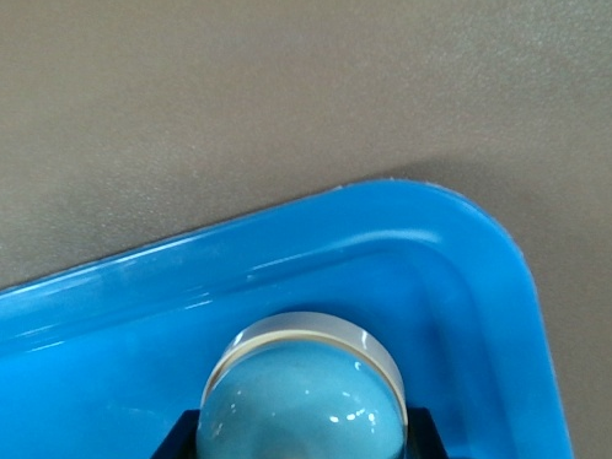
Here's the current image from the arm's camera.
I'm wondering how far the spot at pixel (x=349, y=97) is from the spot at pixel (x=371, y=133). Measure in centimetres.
1.2 cm
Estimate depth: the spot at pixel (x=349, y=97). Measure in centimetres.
14.3 cm
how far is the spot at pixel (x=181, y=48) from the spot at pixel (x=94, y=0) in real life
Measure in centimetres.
3.0 cm
